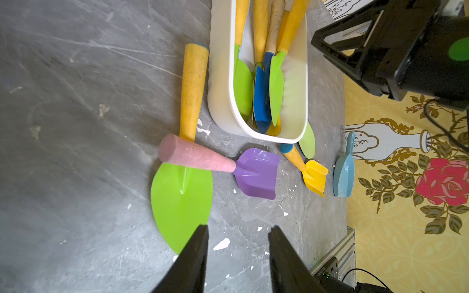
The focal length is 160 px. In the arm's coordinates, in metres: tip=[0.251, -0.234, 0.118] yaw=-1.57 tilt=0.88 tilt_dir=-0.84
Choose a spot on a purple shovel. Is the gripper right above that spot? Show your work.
Purple shovel: pixel (254, 168)
Where the gripper would land: (167, 198)
Error right in the picture ≈ 0.140 m
Error up in the picture ≈ 0.023 m
Picture right, in the arm's axes = (cos(yaw), sin(yaw)) = (cos(-1.57), sin(-1.57)) = (0.001, -1.000)
Picture up, in the arm's axes = (-sin(yaw), cos(yaw)) = (1.000, 0.001)
Move = error right * picture right + error up * picture up = 0.140 * (0.001, -1.000) + 0.023 * (1.000, 0.001) = (0.023, -0.140) m
Goal = tip + move = (0.251, -0.234) + (0.023, -0.140) = (0.274, -0.374) m
Distance to move = sqrt(0.023^2 + (-0.140)^2) = 0.142 m
Lined up (within 0.02 m)? 0.142 >= 0.02, so no
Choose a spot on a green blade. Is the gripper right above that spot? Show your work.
Green blade: pixel (276, 78)
Where the gripper would land: (167, 198)
Error right in the picture ≈ 0.156 m
Error up in the picture ≈ 0.159 m
Picture right, in the arm's axes = (cos(yaw), sin(yaw)) = (cos(-1.57), sin(-1.57)) = (0.001, -1.000)
Picture up, in the arm's axes = (-sin(yaw), cos(yaw)) = (1.000, 0.001)
Move = error right * picture right + error up * picture up = 0.156 * (0.001, -1.000) + 0.159 * (1.000, 0.001) = (0.159, -0.156) m
Goal = tip + move = (0.251, -0.234) + (0.159, -0.156) = (0.410, -0.390) m
Distance to move = sqrt(0.159^2 + (-0.156)^2) = 0.223 m
Lined up (within 0.02 m)? 0.223 >= 0.02, so no
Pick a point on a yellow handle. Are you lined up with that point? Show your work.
Yellow handle: pixel (196, 54)
Where the gripper would land: (167, 198)
Error right in the picture ≈ 0.013 m
Error up in the picture ≈ 0.141 m
Picture right, in the arm's axes = (cos(yaw), sin(yaw)) = (cos(-1.57), sin(-1.57)) = (0.001, -1.000)
Picture up, in the arm's axes = (-sin(yaw), cos(yaw)) = (1.000, 0.001)
Move = error right * picture right + error up * picture up = 0.013 * (0.001, -1.000) + 0.141 * (1.000, 0.001) = (0.141, -0.013) m
Goal = tip + move = (0.251, -0.234) + (0.141, -0.013) = (0.392, -0.247) m
Distance to move = sqrt(0.141^2 + (-0.013)^2) = 0.142 m
Lined up (within 0.02 m)? 0.142 >= 0.02, so no
